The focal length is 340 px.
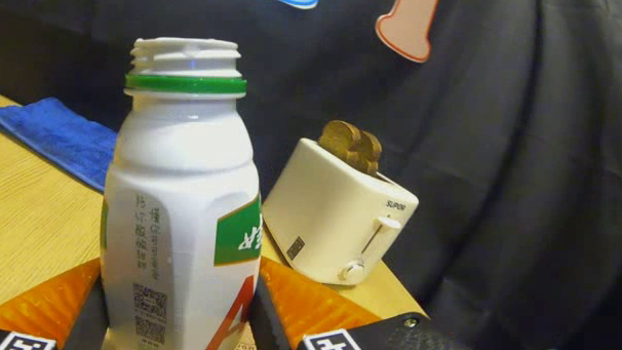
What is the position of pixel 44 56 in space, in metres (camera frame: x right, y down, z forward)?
(-0.421, -0.213, 0.365)

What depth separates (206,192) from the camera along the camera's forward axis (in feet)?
0.281

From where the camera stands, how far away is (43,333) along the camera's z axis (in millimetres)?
65

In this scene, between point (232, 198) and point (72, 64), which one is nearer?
point (232, 198)

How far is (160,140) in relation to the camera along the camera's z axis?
0.265 ft

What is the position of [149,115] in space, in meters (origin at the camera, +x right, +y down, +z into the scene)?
(-0.044, -0.018, 0.081)

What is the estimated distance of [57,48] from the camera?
36.8 cm

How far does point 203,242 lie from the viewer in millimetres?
88

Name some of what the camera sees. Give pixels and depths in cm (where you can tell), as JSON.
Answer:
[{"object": "folded blue towel", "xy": [55, 137], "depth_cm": 35.0}, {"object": "white toaster", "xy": [338, 207], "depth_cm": 38.9}, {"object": "water bottle", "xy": [182, 235]}, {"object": "round coaster", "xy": [245, 348], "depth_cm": 20.6}]

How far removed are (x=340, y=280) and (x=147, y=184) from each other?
1.299 ft

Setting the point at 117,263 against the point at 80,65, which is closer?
the point at 117,263

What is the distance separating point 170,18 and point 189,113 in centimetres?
44.9

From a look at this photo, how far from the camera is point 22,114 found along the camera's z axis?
1.105 ft

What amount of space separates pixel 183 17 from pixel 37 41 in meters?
0.259

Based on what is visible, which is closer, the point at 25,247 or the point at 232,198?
the point at 232,198

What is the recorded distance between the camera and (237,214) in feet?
0.311

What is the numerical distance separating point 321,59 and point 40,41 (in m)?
0.488

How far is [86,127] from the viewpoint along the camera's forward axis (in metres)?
0.432
